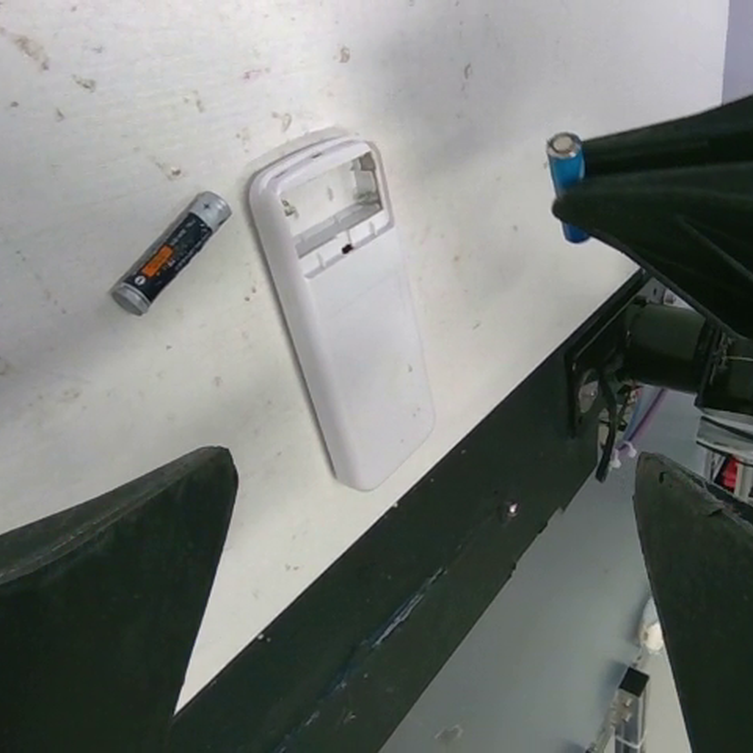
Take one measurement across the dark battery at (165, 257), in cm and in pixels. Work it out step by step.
Real size ≈ 4.2 cm
Edge pixels: (123, 306), (218, 197)
Apparent size = sqrt((218 - 123)^2 + (306 - 197)^2) = 145 px
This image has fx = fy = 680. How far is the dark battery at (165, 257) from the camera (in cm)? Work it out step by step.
Distance = focal length * real size / apparent size = 680 * 4.2 / 145 = 19.7 cm
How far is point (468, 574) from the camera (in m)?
0.401
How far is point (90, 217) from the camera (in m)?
0.178
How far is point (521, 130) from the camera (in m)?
0.346
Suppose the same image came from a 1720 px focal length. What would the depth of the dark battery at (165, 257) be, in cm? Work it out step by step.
Distance = focal length * real size / apparent size = 1720 * 4.2 / 145 = 49.8 cm
